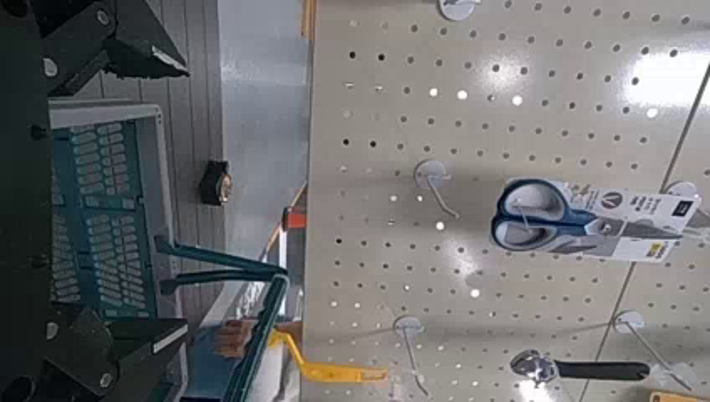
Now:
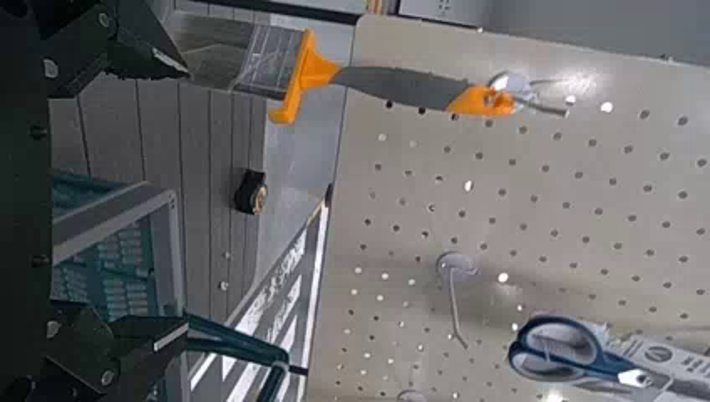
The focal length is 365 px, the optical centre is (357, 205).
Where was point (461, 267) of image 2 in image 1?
[436, 173]
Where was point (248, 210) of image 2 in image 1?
[214, 200]
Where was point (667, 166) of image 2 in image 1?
[591, 54]
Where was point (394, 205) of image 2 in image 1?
[368, 121]
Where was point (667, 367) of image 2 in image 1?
[620, 211]
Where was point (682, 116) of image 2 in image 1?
[595, 8]
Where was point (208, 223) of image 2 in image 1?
[176, 210]
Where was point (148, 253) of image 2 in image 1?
[135, 179]
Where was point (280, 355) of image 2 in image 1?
[279, 271]
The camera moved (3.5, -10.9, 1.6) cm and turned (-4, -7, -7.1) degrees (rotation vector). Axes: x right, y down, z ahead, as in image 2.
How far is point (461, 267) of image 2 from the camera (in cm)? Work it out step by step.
Match in image 1: (436, 173)
Lens distortion: small
Without the rotation = (436, 173) rotated by (4, 7, 7.1) degrees = (490, 159)
Shift in y = 159 − 267 = -108 px
Pixels from centre = 159 − 205 = -46 px
Depth = (focal length × move down − pixels from centre × move ahead) ÷ shift = (365 × (-10.9) − (-46) × 1.6) ÷ (-108) = (-3978.5 − (-73.6)) ÷ (-108) = -3904.9 ÷ (-108) = 36.2 cm
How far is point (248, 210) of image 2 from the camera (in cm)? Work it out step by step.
Match in image 1: (214, 200)
Lens distortion: small
Without the rotation = (214, 200) rotated by (4, 7, 7.1) degrees = (266, 161)
Shift in y = 161 − 210 = -49 px
Pixels from centre = 161 − 205 = -44 px
Depth = (focal length × move down − pixels from centre × move ahead) ÷ shift = (365 × (-10.9) − (-44) × 1.6) ÷ (-49) = (-3978.5 − (-70.4)) ÷ (-49) = -3908.1 ÷ (-49) = 79.8 cm
